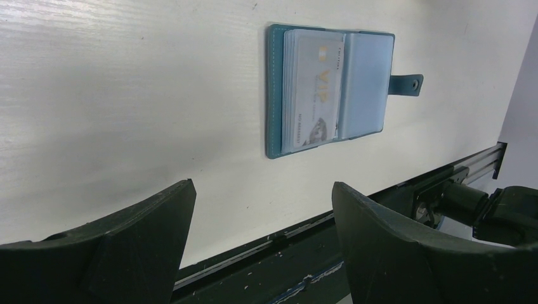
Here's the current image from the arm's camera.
Prompt: If you stood beside the camera facing the same way as the lens, which side is the card holder seen at <368, 82> on, left or right?
Options: right | left
Response: right

Prompt: If this photo were printed on thin paper and viewed from the front, which side would the card holder seen at <368, 82> be on, right or left?
Options: right | left
Response: right

